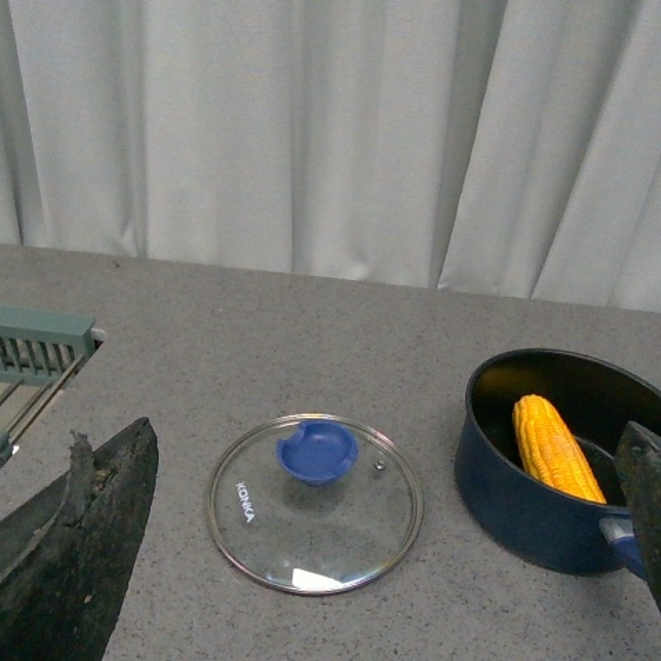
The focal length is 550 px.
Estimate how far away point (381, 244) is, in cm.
71.1
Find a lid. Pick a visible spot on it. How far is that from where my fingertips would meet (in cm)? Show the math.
Where the fingertips would meet: pixel (387, 438), depth ≈ 10.2 cm
Lid: pixel (324, 530), depth ≈ 41.3 cm
Forward = object depth - fingertip depth = 41.3 - 10.2 = 31.1 cm
Right of the fingertips ≈ -1.5 cm
Down from the fingertips ≈ 12.6 cm
Straight-line distance = √(forward² + right² + down²) = √(31.1² + (-1.5)² + 12.6²) = 33.6 cm
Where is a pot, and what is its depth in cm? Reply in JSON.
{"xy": [563, 533], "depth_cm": 36.6}
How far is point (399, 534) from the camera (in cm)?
41.3
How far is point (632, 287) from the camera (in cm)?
71.6
